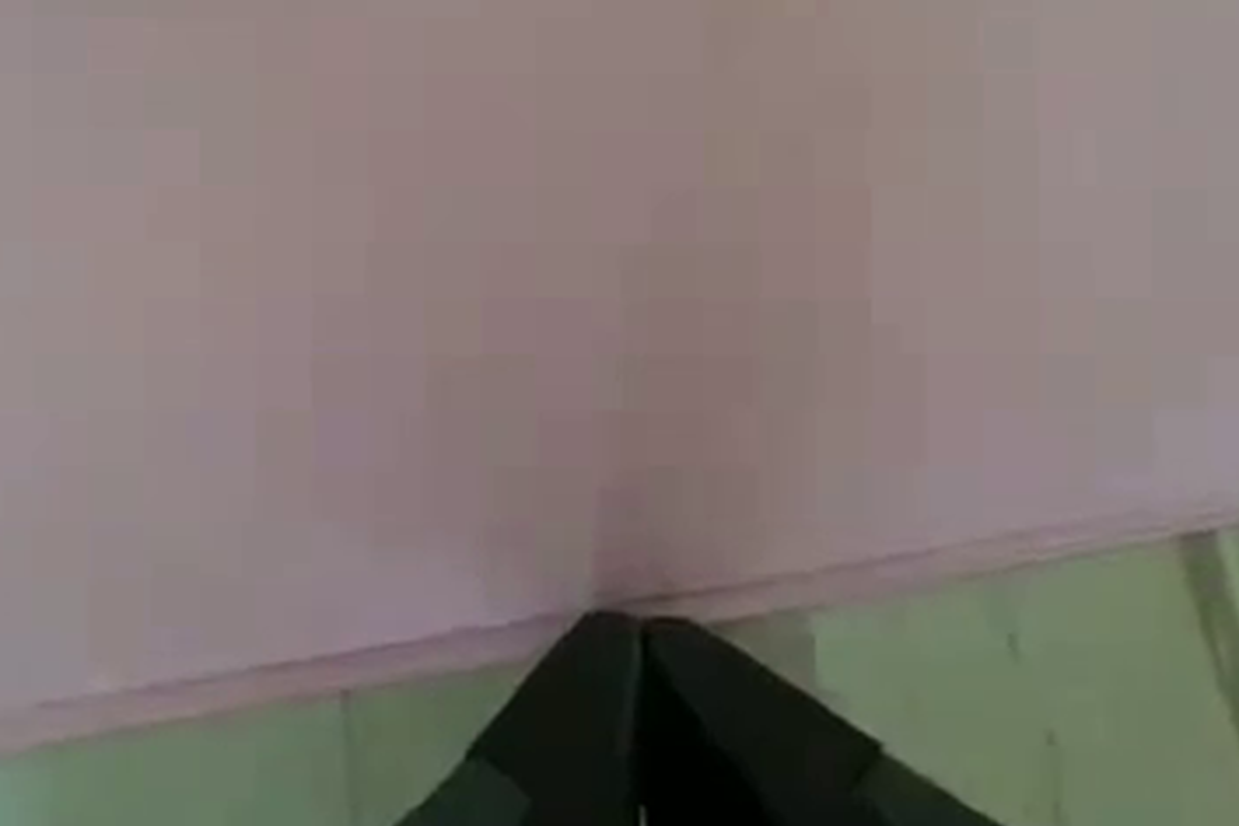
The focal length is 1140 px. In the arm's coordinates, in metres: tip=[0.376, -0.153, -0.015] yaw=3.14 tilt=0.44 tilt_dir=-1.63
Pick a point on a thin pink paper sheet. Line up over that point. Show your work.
Thin pink paper sheet: at (180, 274)
Where the gripper would land: (643, 675)
Gap right in the image ≈ -0.045 m
Gap up in the image ≈ 0.038 m
Image right, in the arm's axes = (cos(yaw), sin(yaw)) = (cos(3.14), sin(3.14)) = (-1.000, 0.002)
Image up, in the arm's axes = (-sin(yaw), cos(yaw)) = (-0.002, -1.000)
Move = gap right × image right + gap up × image up = -0.045 × (-1.000, 0.002) + 0.038 × (-0.002, -1.000) = (0.045, -0.038) m
Goal = tip + move = (0.376, -0.153) + (0.045, -0.038) = (0.421, -0.191) m
Distance to move = √(0.045² + (-0.038)²) = 0.059 m
Lined up before the move (within 0.02 m)? 0.059 ≥ 0.02, so no
